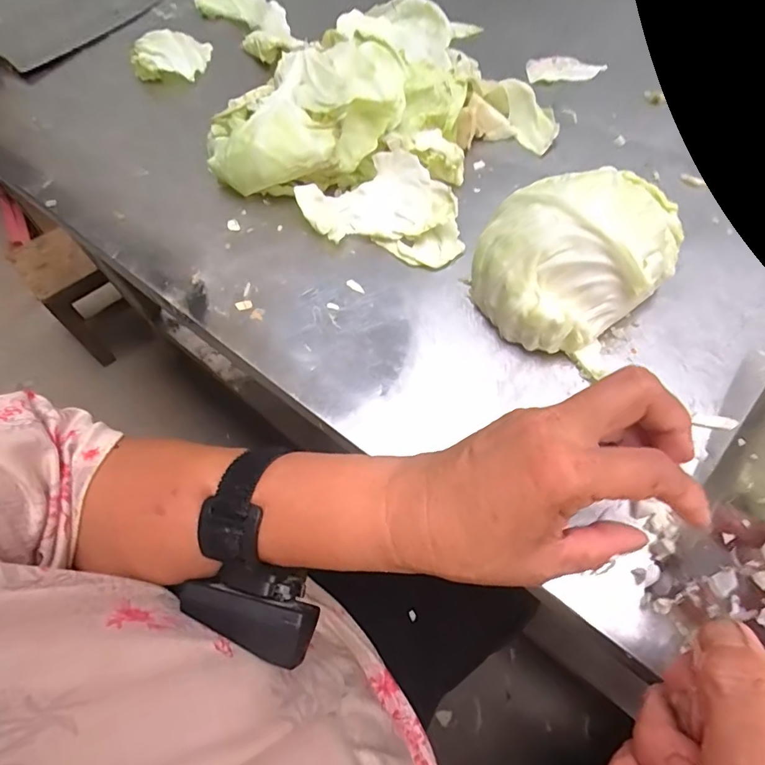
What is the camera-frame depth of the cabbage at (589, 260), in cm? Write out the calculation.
Opposite edges: (473, 259), (678, 259)
True size parallel to the image plane ≈ 12.9 cm
Apparent size = 678 - 473 = 205 px
Focal length ≈ 480 px
Depth = focal length * true size / apparent size = 480 * 12.9 / 205 = 30.2 cm
